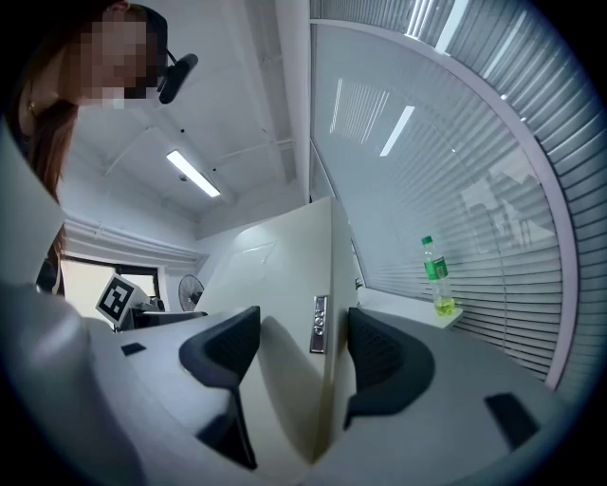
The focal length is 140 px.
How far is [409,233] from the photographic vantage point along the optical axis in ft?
1.631

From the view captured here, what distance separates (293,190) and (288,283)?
350.9cm

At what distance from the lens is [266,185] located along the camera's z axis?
3.446 m

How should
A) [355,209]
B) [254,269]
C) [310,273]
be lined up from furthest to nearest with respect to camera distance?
[355,209] → [254,269] → [310,273]

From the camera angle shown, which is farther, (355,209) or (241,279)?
(355,209)

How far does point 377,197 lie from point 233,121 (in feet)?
7.807

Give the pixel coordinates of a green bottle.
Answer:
(438,275)

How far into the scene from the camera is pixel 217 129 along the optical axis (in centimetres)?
169.3

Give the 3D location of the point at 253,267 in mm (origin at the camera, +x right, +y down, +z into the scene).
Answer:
(-54, 30, 140)

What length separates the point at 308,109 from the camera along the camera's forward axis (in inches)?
41.10

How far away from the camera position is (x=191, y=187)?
95.10 inches

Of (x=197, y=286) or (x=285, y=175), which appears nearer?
(x=197, y=286)

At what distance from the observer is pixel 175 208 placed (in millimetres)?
2565

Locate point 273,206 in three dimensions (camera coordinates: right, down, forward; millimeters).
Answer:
(-759, -743, 3264)

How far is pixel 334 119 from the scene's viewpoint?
2.509 feet

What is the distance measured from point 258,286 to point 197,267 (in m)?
3.829

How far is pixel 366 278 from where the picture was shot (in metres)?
0.983

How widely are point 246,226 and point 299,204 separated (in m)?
1.325
